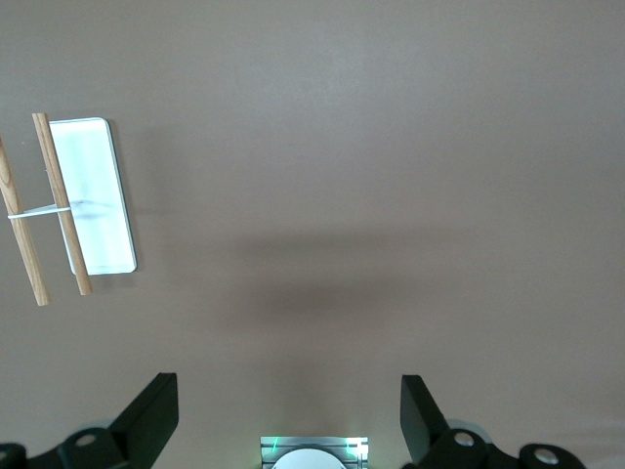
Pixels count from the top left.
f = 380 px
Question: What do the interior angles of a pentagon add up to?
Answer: The interior angles of a pentagon add up to 540 degrees.

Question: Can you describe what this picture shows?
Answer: Two black gripper fingers reach in from the bottom of the view over a plain grey-brown surface, with a pale rounded panel and two wooden rods at the left.

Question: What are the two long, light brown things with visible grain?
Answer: Wooden rods

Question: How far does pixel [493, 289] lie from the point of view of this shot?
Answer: 0.610 metres.

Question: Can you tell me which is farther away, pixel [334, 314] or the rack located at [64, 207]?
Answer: Pixel [334, 314].

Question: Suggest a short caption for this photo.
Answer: Gripper above a plain surface

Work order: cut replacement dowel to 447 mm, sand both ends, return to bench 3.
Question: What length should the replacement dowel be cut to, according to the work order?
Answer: The replacement dowel should be cut to 447 mm.

